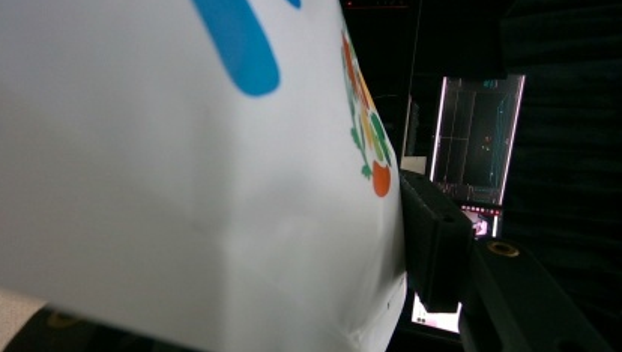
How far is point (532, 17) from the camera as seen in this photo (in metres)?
1.46

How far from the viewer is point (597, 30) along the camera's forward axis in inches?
55.37

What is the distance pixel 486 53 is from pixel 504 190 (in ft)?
2.03

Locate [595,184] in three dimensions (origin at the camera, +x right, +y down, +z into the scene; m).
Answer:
(1.313, 0.038, 1.502)

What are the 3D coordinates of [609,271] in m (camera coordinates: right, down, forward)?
(1.405, 0.449, 1.541)

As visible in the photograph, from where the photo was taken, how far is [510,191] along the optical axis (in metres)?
1.62

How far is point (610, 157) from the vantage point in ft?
4.81

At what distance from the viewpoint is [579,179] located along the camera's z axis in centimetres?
151.8

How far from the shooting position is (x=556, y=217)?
1.58 m

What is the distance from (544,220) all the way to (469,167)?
0.48 meters

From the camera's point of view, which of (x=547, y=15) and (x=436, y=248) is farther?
(x=547, y=15)

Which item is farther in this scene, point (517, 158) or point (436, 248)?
point (517, 158)

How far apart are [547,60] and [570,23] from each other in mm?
169

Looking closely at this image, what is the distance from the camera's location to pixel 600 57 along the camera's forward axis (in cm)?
141.8

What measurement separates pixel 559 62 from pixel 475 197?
2.326 feet

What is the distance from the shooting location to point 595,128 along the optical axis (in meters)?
1.47

